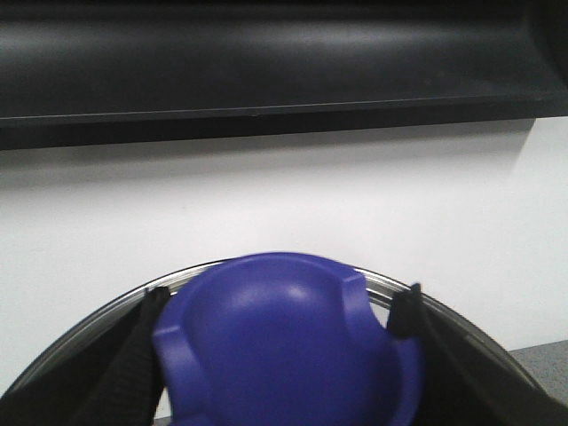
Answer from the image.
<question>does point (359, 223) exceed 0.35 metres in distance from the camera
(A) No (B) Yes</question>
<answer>B</answer>
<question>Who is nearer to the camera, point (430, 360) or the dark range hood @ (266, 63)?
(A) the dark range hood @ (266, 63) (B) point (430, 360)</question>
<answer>B</answer>
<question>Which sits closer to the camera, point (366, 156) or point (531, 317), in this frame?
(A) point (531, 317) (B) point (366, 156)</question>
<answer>B</answer>
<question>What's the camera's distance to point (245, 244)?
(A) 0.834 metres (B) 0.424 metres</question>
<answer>B</answer>
